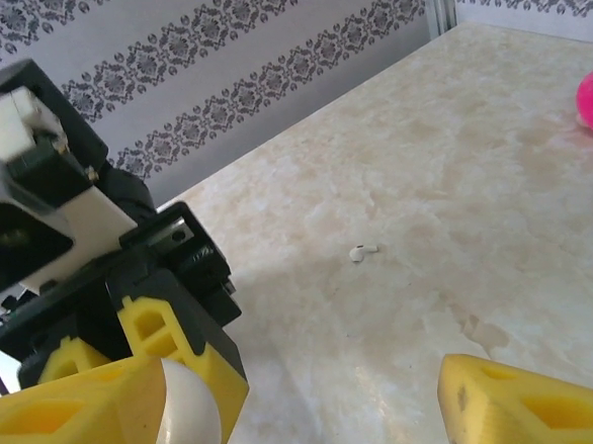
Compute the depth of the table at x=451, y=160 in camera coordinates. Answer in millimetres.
513
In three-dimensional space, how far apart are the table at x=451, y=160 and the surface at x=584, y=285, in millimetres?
225
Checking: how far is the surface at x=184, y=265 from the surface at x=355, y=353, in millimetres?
244
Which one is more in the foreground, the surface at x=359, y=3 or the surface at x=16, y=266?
surface at x=16, y=266
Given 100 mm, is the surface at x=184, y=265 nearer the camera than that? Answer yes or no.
no
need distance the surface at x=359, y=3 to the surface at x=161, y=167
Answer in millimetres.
476
